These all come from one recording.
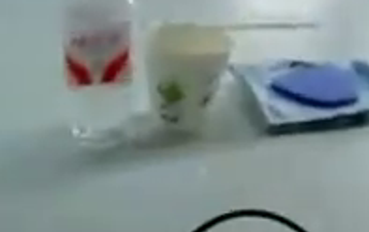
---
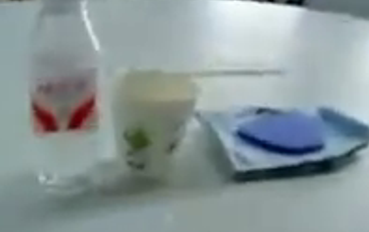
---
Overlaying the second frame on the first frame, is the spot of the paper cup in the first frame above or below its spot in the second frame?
above
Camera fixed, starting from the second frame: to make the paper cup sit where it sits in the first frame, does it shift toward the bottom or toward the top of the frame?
toward the top
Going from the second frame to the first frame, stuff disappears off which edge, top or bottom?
top
